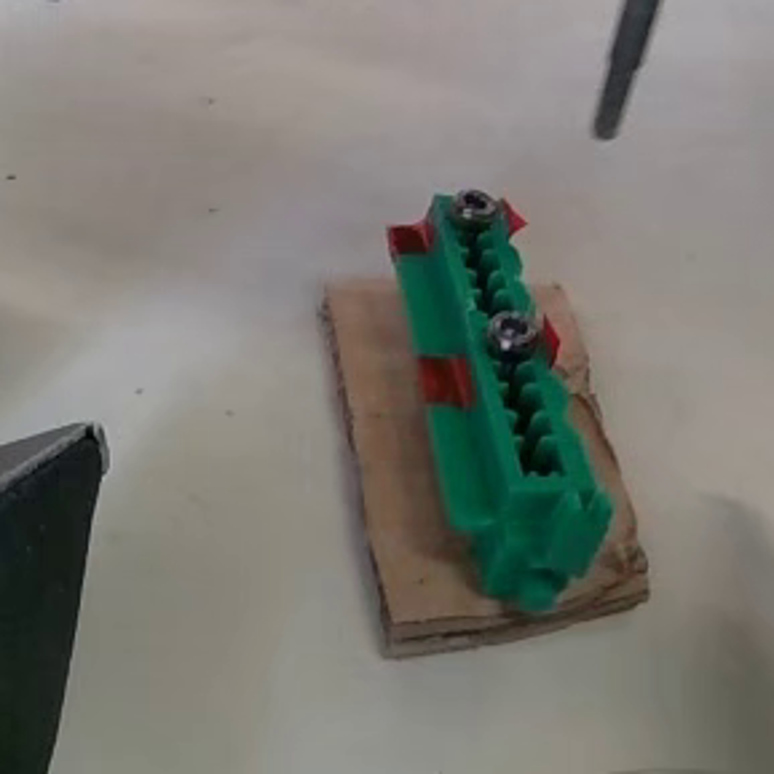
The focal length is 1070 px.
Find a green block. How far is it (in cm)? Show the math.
Pixel: (520, 491)
Endpoints: (429, 425), (558, 380)
Apparent size = √((558 − 429)² + (425 − 380)²) = 137 px
Physical size ≈ 1.3 cm
Depth = focal length × physical size ÷ apparent size = 1070 × 1.3 ÷ 137 = 10.2 cm
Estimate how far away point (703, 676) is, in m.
0.101
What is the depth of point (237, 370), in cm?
12.2
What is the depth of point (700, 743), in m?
0.096
